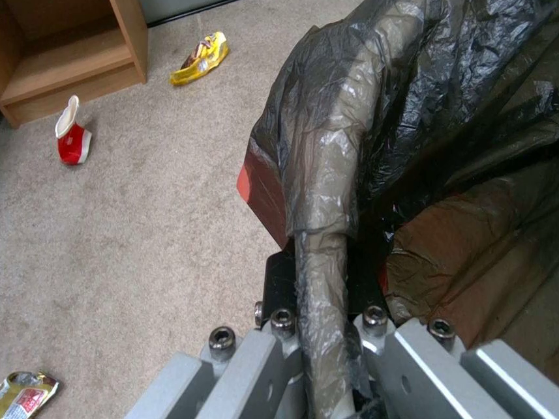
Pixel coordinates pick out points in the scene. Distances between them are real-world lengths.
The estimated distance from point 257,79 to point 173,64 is 27.7 centimeters.
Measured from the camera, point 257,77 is 85.9 centimeters away.
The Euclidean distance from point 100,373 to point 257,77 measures 62.1 centimeters.
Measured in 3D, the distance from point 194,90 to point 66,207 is 37.0 centimeters.
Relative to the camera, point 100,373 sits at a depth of 50.0 centimeters.
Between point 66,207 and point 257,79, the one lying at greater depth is point 257,79.
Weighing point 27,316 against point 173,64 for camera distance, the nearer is point 27,316.
